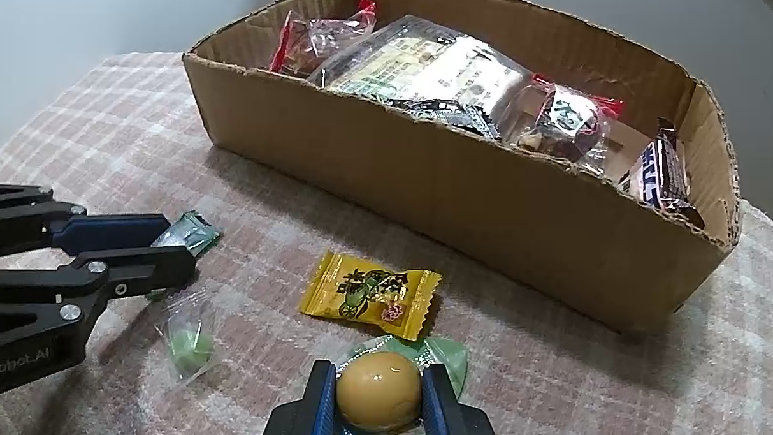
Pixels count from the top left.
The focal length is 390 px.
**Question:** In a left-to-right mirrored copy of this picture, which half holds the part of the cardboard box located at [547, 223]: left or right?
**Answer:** Left

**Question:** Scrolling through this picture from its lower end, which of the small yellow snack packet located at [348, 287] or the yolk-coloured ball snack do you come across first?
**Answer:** The yolk-coloured ball snack

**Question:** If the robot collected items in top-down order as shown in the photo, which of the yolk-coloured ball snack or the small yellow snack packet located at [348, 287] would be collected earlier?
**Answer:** The small yellow snack packet

